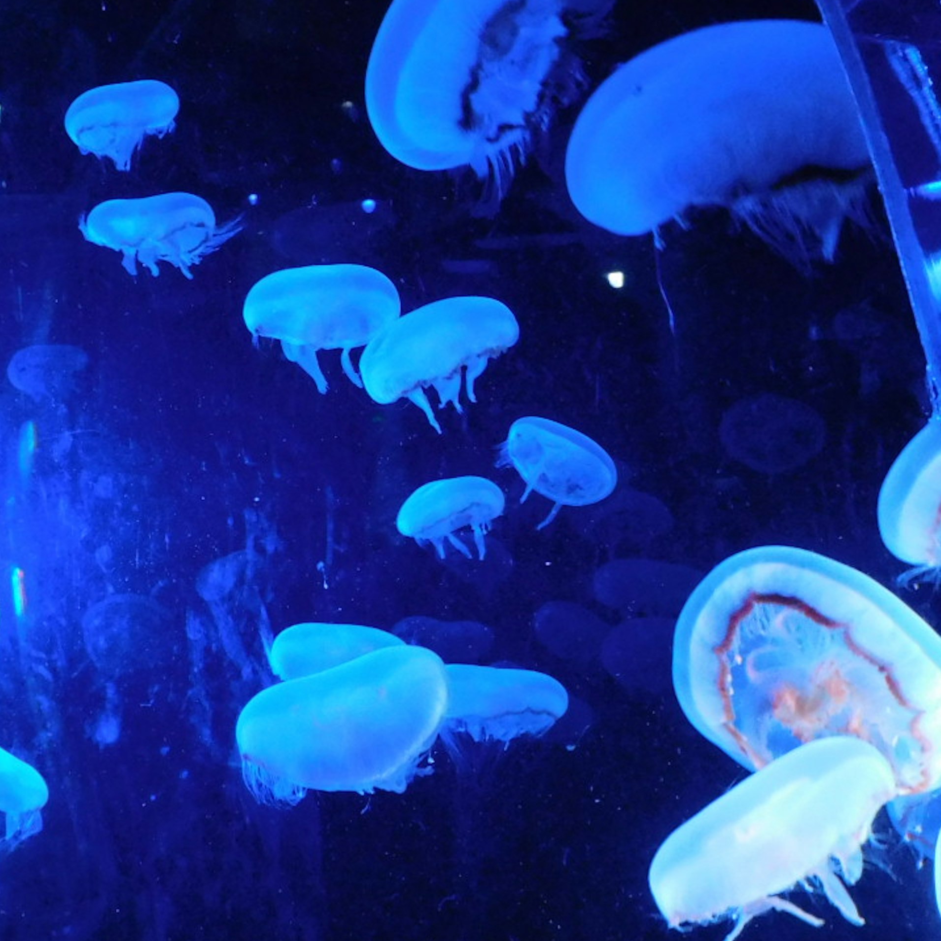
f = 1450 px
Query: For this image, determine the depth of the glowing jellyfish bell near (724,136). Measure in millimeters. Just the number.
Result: 695
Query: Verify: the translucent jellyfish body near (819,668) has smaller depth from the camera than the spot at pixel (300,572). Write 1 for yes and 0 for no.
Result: 1
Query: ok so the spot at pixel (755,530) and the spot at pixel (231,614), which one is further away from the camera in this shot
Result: spot at pixel (231,614)
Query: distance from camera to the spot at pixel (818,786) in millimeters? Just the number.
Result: 669
